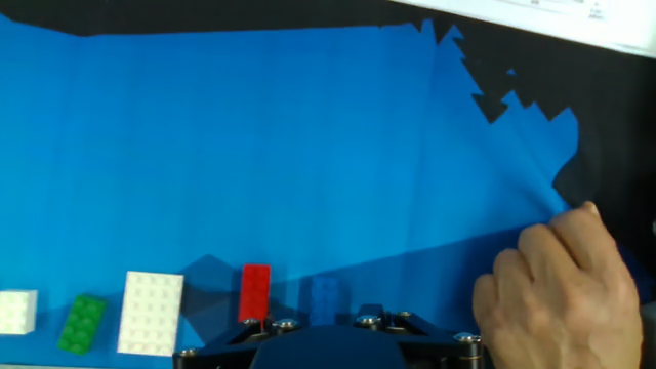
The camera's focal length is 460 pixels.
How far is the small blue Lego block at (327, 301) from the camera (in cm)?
29.0
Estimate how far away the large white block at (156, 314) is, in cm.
27.1
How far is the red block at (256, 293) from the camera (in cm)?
29.0
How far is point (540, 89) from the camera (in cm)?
31.0
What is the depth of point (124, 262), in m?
0.28
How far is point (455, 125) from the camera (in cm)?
30.4
